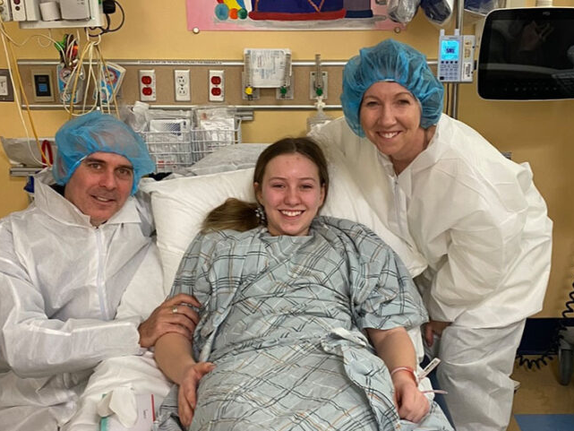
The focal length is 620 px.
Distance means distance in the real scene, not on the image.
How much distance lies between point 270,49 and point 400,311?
1.29 m

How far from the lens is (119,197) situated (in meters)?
1.94

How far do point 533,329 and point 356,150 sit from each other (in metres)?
1.48

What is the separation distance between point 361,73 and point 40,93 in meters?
1.49

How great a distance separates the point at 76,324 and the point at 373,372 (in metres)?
0.85

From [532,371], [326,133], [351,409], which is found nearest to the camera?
[351,409]

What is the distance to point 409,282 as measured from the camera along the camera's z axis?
6.13ft

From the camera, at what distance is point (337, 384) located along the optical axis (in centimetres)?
150

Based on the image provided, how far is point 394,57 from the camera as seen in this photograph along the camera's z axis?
5.83 feet

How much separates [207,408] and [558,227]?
2.04 meters

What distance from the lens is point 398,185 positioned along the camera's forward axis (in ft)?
6.51

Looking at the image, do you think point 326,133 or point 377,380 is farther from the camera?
point 326,133

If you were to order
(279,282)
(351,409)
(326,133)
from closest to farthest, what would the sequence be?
1. (351,409)
2. (279,282)
3. (326,133)

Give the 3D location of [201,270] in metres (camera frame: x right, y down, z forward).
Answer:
(-0.26, 0.16, 1.85)

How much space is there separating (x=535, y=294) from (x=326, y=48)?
4.23 ft

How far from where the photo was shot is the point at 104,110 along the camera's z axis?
2630mm

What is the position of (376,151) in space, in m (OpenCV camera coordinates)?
(0.29, -0.21, 2.04)

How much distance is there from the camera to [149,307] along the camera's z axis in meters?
1.96

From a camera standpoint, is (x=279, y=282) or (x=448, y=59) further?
(x=448, y=59)

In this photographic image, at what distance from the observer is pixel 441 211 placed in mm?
1886

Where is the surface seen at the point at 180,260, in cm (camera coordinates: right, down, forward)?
(-34, 14, 197)

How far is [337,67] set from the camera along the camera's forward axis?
2.62m
